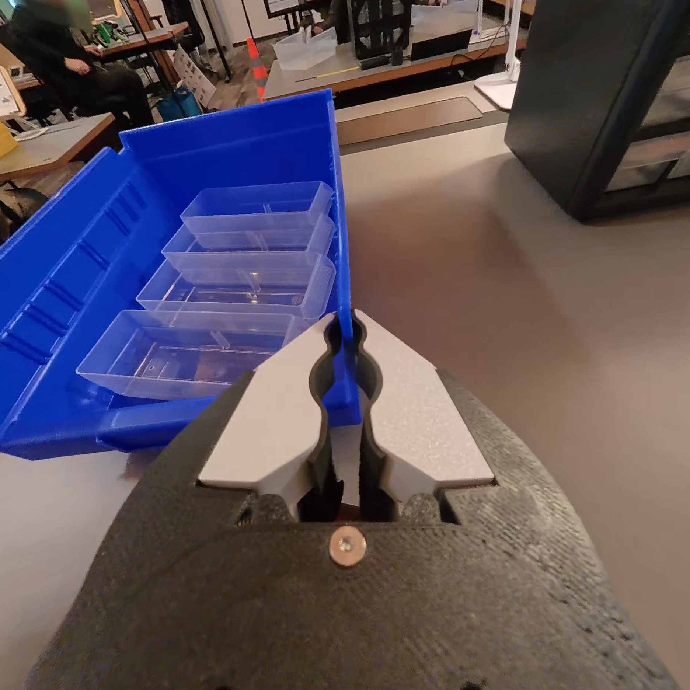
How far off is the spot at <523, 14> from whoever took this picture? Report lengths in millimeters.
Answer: ~1325 mm
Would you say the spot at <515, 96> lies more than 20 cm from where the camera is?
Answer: yes
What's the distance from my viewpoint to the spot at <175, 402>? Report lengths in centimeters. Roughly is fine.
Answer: ~15 cm
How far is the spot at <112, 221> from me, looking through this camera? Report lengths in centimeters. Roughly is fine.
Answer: ~27 cm
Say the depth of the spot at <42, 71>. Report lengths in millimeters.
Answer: ~2443 mm
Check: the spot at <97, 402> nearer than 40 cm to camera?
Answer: yes
